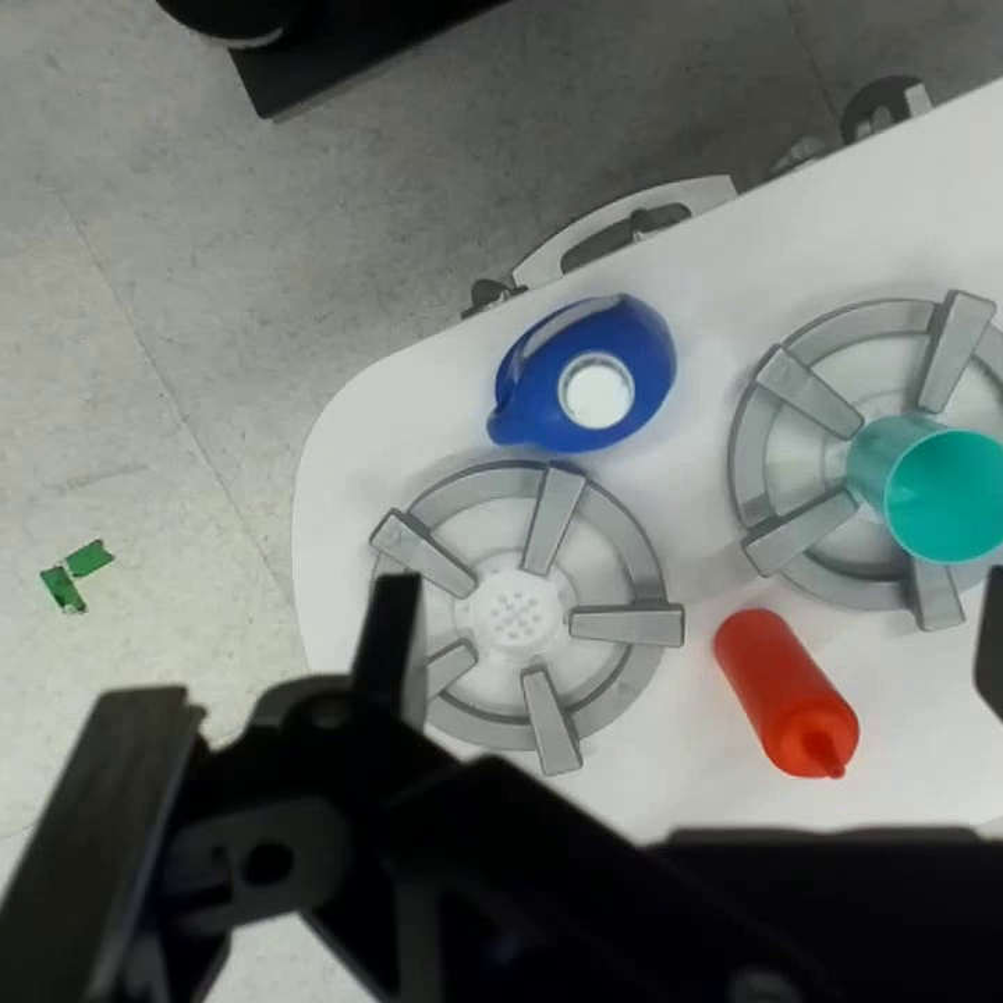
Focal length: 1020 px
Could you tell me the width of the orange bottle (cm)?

It measures about 3 cm.

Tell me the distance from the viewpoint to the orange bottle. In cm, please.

Around 37 cm.

